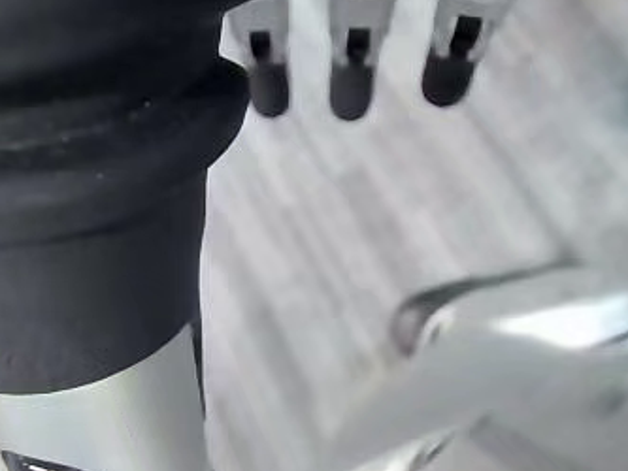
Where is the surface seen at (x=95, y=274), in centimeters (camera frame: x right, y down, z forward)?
(-2.3, 0.4, 6.2)

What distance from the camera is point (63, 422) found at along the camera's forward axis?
0.244ft

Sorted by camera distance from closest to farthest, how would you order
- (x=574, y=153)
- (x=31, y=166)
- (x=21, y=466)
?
1. (x=31, y=166)
2. (x=21, y=466)
3. (x=574, y=153)

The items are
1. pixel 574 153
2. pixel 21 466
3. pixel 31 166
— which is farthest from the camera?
pixel 574 153

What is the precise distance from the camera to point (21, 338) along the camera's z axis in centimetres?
6.4

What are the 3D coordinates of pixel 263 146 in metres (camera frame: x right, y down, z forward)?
(-0.059, -0.103, 0.650)

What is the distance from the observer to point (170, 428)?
83 mm

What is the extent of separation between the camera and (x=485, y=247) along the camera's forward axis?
562mm

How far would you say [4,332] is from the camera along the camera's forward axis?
0.208 ft

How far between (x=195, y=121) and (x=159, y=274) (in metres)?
0.019

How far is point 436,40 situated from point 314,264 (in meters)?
0.477

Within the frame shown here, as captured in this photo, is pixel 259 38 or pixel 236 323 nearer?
pixel 259 38

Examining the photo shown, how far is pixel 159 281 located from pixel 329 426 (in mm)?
554

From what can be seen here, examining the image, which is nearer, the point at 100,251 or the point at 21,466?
the point at 100,251

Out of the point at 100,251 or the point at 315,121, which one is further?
the point at 315,121

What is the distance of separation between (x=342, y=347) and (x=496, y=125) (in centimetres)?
27.9

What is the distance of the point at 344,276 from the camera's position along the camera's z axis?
1.982 feet

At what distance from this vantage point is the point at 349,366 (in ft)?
1.936

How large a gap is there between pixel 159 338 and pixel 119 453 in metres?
0.019

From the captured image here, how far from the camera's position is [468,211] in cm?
57.1

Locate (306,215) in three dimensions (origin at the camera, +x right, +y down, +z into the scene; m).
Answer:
(-0.008, -0.022, 0.624)

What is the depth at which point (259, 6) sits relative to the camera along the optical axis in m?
0.133

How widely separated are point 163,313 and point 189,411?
2.1cm
